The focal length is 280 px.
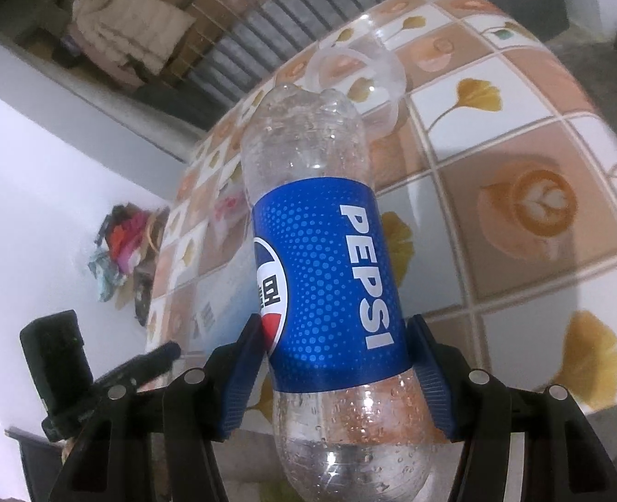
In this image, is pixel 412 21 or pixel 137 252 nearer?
pixel 412 21

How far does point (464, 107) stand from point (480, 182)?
0.214ft

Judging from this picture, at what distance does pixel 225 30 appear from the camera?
1643mm

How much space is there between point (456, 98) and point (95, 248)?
155.3 cm

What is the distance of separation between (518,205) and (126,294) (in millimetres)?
1472

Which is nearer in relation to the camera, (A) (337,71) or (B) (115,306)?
(A) (337,71)

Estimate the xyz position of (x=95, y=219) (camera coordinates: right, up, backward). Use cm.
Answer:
(-119.2, 17.0, -124.7)

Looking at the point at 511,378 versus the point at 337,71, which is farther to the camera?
the point at 337,71

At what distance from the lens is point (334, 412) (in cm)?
8.2

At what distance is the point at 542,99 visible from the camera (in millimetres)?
112

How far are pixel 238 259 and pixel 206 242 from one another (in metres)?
0.088

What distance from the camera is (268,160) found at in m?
0.113

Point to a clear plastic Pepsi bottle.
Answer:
(327, 281)

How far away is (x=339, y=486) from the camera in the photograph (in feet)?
0.235

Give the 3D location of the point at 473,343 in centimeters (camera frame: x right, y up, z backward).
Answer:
(7.2, -4.1, -10.6)

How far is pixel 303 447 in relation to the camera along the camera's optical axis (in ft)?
0.270

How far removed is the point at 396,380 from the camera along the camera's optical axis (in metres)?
0.088

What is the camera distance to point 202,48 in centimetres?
175.2
